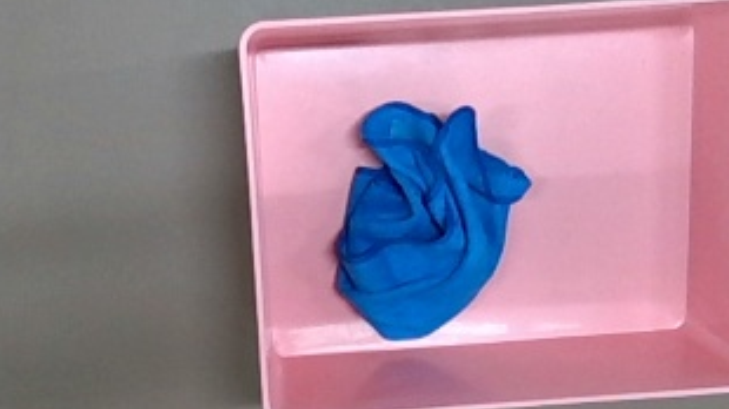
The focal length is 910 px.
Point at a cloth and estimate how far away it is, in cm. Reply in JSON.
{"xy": [426, 217], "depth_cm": 59.8}
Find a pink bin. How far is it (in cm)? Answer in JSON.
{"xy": [643, 111], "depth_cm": 61.8}
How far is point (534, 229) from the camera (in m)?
0.634
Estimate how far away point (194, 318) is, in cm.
63.7
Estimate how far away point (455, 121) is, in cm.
59.7
